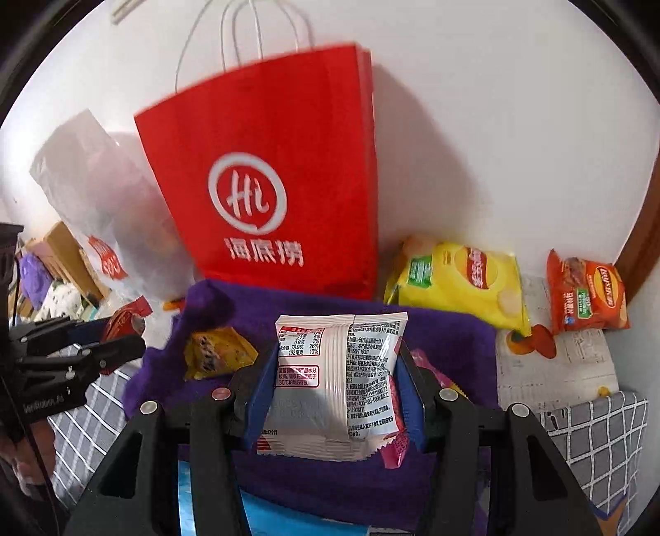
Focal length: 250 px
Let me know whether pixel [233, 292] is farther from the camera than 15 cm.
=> Yes
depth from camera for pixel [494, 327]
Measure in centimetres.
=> 24.6 cm
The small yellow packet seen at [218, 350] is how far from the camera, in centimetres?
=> 22.7 cm
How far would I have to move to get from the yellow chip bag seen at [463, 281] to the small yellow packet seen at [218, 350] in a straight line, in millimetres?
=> 271 mm
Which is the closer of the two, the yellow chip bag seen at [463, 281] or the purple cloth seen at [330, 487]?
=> The purple cloth
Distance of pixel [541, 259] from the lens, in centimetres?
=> 29.3 cm
